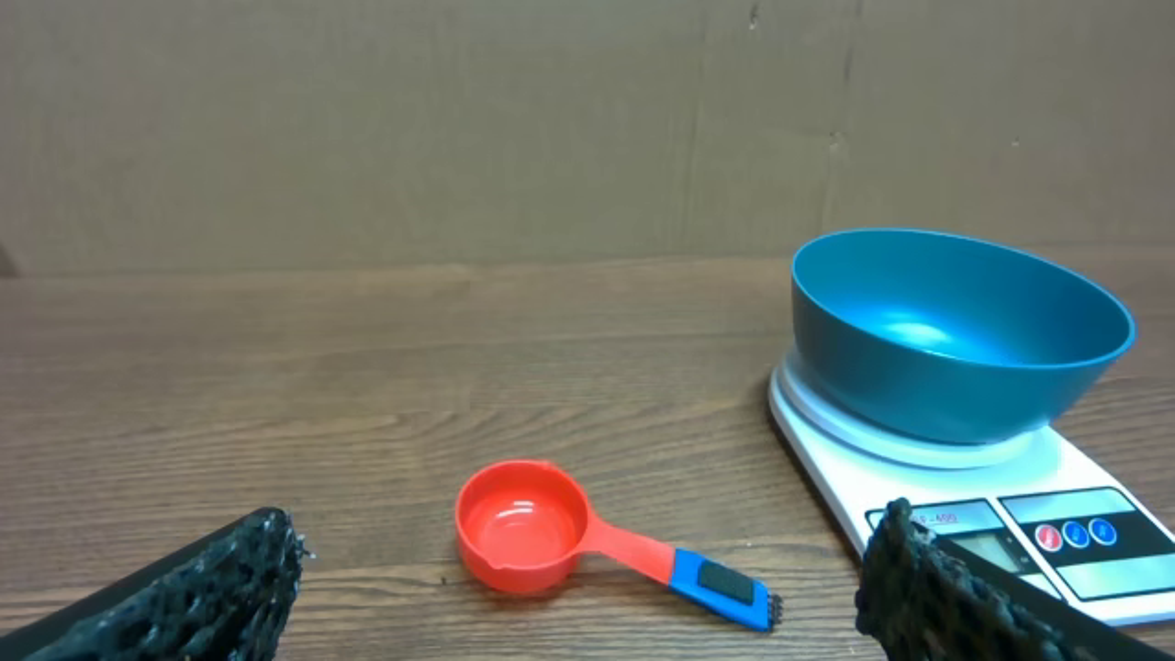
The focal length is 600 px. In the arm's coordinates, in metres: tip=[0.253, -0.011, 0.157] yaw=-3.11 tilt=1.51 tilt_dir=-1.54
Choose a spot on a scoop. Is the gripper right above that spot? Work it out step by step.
Scoop: pixel (533, 548)
Spot straight below the gripper: below the picture
Error right in the picture ~ -0.025 m
Error up in the picture ~ 0.133 m
Picture right, in the arm's axes = (cos(yaw), sin(yaw)) = (cos(-3.11), sin(-3.11)) = (-1.000, -0.032)
Picture up, in the arm's axes = (-sin(yaw), cos(yaw)) = (0.032, -1.000)
Move = error right * picture right + error up * picture up = -0.025 * (-1.000, -0.032) + 0.133 * (0.032, -1.000) = (0.029, -0.132) m
Goal = tip + move = (0.253, -0.011) + (0.029, -0.132) = (0.282, -0.143) m
Distance to move = sqrt(0.029**2 + (-0.132)**2) = 0.135 m
Lined up (within 0.02 m)? 0.135 >= 0.02, so no
